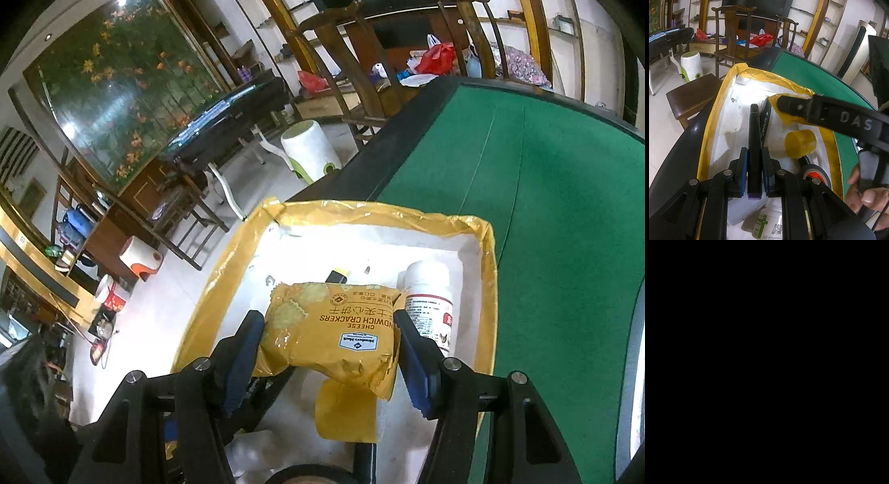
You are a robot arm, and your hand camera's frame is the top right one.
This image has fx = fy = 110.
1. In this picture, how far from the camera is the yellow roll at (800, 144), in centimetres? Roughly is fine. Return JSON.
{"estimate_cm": 14}
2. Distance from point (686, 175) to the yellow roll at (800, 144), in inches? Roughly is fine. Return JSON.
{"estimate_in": 6}
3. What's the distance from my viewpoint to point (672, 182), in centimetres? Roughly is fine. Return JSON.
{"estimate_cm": 9}
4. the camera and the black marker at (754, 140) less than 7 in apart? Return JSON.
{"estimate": true}
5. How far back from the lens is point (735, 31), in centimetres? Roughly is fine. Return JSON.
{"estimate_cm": 68}
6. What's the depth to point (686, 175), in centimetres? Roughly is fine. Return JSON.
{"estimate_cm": 10}
